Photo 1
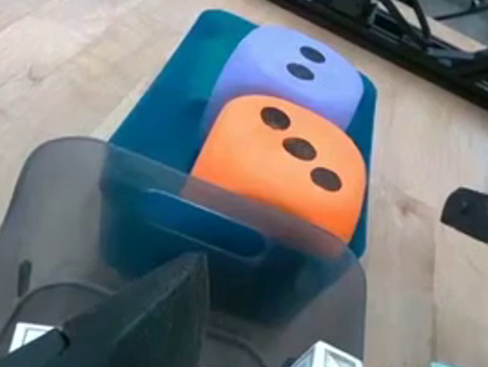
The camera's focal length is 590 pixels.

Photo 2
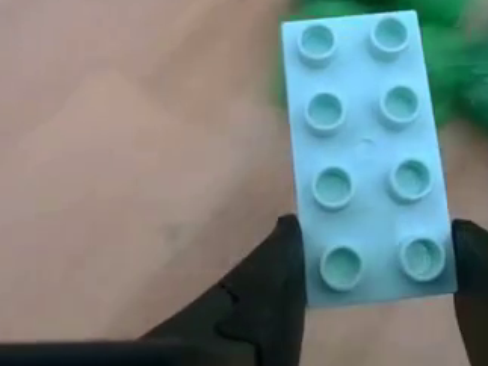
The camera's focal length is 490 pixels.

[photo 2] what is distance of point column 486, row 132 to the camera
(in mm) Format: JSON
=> {"result_mm": 193}
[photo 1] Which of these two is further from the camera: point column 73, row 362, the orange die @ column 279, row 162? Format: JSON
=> {"result": "orange die @ column 279, row 162"}
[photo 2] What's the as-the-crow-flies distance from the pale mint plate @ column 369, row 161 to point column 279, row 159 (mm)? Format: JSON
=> {"result_mm": 88}
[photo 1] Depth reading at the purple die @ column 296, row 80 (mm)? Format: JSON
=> {"result_mm": 329}
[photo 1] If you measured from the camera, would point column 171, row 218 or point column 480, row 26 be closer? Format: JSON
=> {"result": "point column 171, row 218"}
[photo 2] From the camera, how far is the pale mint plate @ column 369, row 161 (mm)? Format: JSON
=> {"result_mm": 101}
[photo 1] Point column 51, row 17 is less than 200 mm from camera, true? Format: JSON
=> {"result": false}
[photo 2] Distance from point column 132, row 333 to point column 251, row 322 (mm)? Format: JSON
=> {"result_mm": 117}
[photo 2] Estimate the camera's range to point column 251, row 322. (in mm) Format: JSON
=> {"result_mm": 64}
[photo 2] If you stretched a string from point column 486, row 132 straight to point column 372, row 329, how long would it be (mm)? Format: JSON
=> {"result_mm": 95}
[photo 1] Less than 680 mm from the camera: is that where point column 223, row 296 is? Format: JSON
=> {"result": true}
